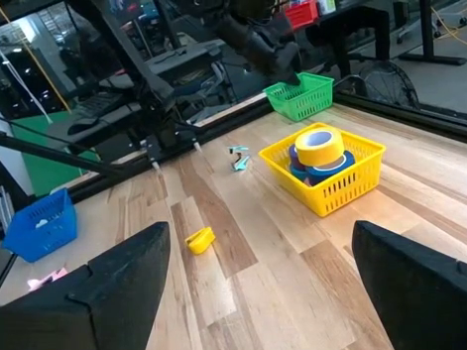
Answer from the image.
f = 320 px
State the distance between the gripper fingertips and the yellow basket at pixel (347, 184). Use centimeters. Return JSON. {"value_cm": 30.4}
